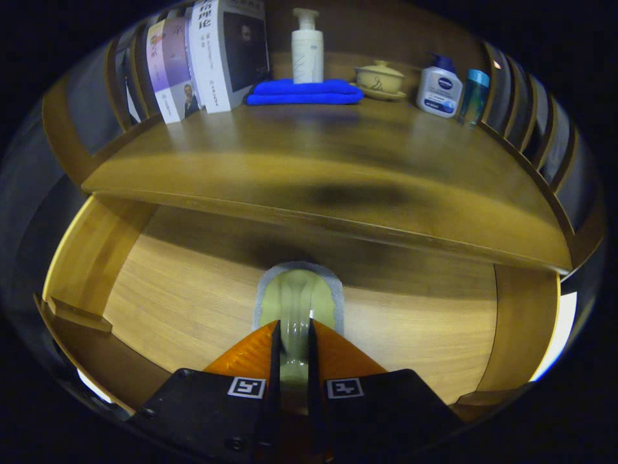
**Question:** does the folded blue cloth near column 304, row 88 sit further than 0.1 m away from the lens
Format: JSON
**Answer:** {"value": true}

**Question:** camera to the point at column 351, row 371 distance pls
Give it in m. Format: JSON
**Answer:** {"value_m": 0.070}

**Question:** Depth of the wooden drawer near column 185, row 309 from the viewer? Give it in m. Format: JSON
**Answer:** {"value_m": 0.168}

**Question:** Camera distance of the saucer near column 381, row 95? Give it in m. Format: JSON
**Answer:** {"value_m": 0.222}

**Question:** Which one is deeper in the image, the point at column 136, row 212 or the point at column 311, row 180? Format: JSON
**Answer:** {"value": "point at column 136, row 212"}

**Question:** what is distance of the point at column 329, row 214 to the camera
Give it in m. Format: JSON
**Answer:** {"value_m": 0.102}

**Question:** Report the depth value at the point at column 344, row 162. Give it in m. Format: JSON
**Answer:** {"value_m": 0.130}

